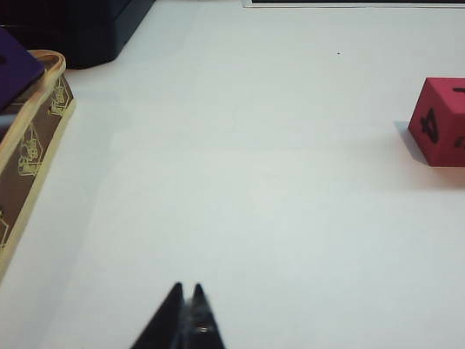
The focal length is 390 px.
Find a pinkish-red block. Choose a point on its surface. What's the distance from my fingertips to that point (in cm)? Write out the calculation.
Where the fingertips would meet: at (187, 299), depth ≈ 9.5 cm
Pinkish-red block: at (453, 124), depth ≈ 28.2 cm
Forward = object depth − fingertip depth = 28.2 − 9.5 = 18.7 cm
Right of the fingertips ≈ 17.1 cm
Down from the fingertips ≈ -4.9 cm
Total distance = √(forward² + right² + down²) = √(18.7² + 17.1² + (-4.9)²) = 25.8 cm
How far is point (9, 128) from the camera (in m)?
0.273
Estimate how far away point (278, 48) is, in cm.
47.0
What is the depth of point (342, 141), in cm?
32.9
